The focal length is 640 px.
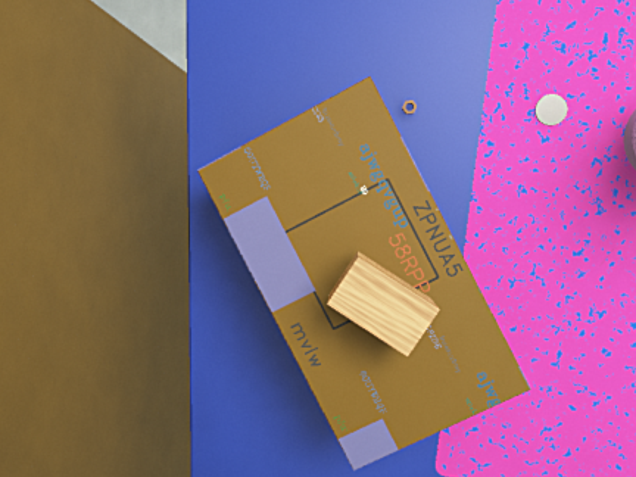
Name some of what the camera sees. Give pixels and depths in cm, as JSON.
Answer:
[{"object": "box", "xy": [311, 237], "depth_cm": 41.6}, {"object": "block", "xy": [383, 304], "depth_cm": 37.3}, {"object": "coin", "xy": [551, 109], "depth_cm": 49.0}]

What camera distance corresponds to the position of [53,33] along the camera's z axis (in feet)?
1.93

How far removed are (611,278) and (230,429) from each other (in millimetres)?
318

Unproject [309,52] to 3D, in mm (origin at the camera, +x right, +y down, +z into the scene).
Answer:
(-7, -143, 498)

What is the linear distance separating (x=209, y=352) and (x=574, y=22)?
0.38m

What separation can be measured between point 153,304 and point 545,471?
1.869ft

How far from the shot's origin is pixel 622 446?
50.4cm

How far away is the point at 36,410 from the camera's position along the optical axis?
0.56 meters

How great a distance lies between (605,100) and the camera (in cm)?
48.9

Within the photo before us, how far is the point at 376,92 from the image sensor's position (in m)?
0.41

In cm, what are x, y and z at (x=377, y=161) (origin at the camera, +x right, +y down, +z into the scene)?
(3.7, -4.9, 41.1)

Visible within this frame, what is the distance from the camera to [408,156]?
16.14 inches

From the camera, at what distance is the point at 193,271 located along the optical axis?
20.23 inches

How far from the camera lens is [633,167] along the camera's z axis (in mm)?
490
